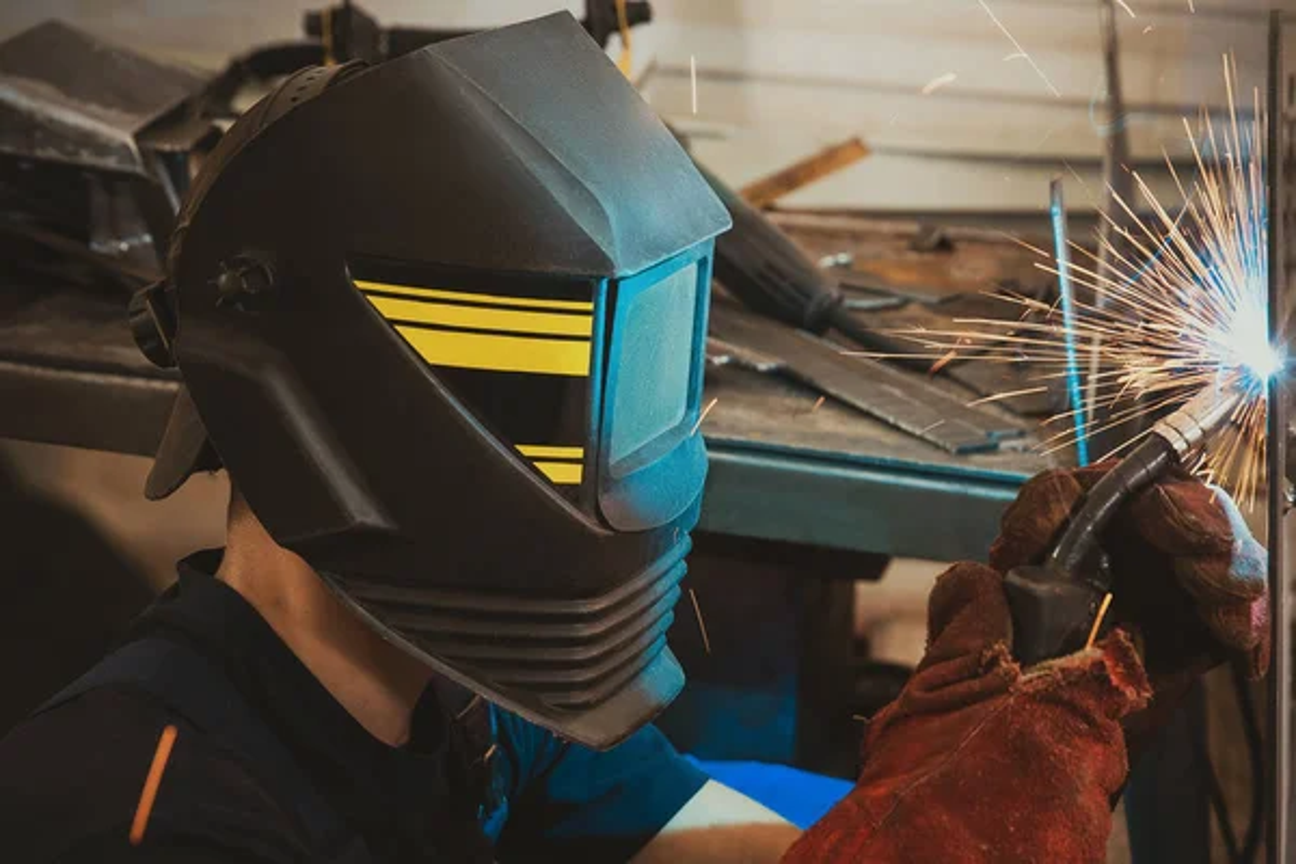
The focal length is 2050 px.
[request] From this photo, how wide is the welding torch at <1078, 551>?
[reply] Approximately 0.033 m
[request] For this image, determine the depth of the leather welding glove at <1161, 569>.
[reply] Approximately 1.001 m
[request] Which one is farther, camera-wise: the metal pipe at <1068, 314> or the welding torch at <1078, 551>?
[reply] The metal pipe
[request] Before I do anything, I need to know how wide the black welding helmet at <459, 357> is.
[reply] Approximately 0.272 m
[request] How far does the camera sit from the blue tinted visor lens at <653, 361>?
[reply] Approximately 0.988 m
